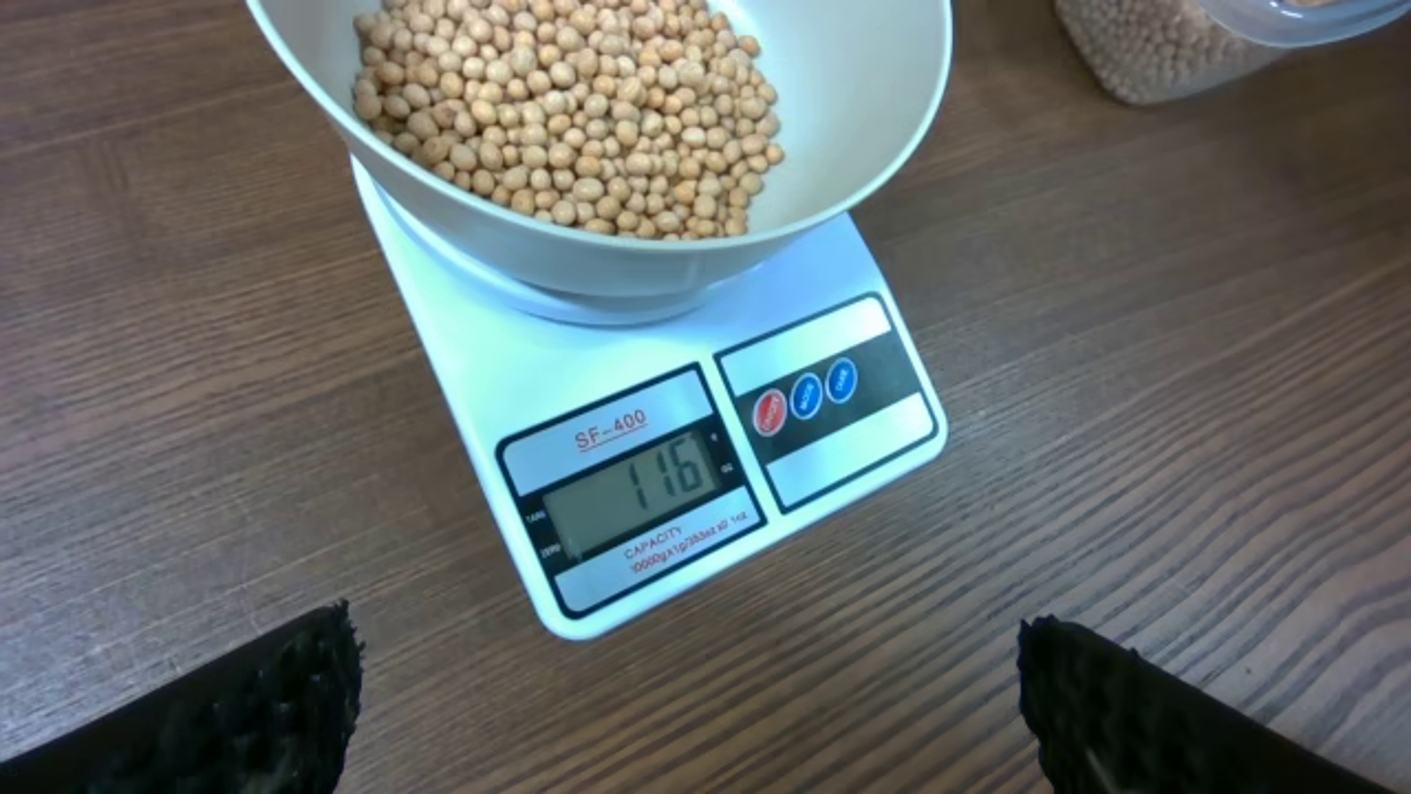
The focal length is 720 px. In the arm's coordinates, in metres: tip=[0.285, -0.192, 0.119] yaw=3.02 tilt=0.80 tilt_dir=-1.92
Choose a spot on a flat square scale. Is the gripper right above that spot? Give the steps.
Flat square scale: at (453, 287)
Spot straight below the gripper: (603, 642)
Offset right in the picture: about -0.052 m
Offset up in the picture: about 0.100 m
Picture right, in the arm's axes = (cos(yaw), sin(yaw)) = (cos(3.02), sin(3.02)) = (-0.993, 0.121)
Picture up, in the arm's axes = (-sin(yaw), cos(yaw)) = (-0.121, -0.993)
Move = offset right * picture right + offset up * picture up = -0.052 * (-0.993, 0.121) + 0.100 * (-0.121, -0.993) = (0.040, -0.106) m
Goal = tip + move = (0.285, -0.192) + (0.040, -0.106) = (0.325, -0.298) m
Distance to move = sqrt(0.040^2 + (-0.106)^2) = 0.113 m
Lined up (within 0.02 m)? 0.113 >= 0.02, so no
